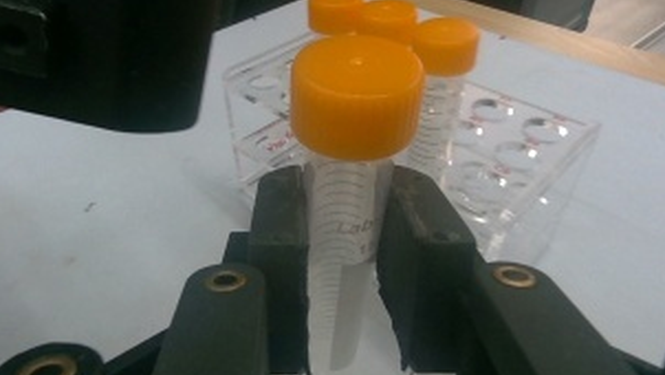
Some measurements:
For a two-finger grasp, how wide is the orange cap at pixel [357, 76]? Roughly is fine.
Approximately 18 millimeters.
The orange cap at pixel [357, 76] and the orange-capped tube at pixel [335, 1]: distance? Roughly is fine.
Best guess: 121 millimeters.
